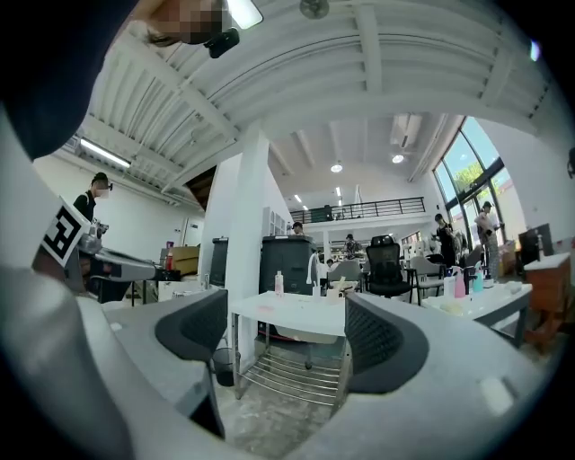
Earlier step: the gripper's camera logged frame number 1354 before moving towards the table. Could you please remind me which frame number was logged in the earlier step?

Frame 1354.

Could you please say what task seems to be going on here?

Someone seems to be using a gripper near a white table with a bottle on it, but the exact task isn't clear.

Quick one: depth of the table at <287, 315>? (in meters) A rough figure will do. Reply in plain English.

Its depth is about 0.7 m.

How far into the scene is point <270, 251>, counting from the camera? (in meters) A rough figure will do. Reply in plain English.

It's roughly 1.4 m from the lens.

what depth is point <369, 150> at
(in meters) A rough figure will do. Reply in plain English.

I'd estimate 4.9 m.

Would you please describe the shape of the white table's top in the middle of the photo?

The white table's top looks flat and roughly rectangular.

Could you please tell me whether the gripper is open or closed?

It is open.

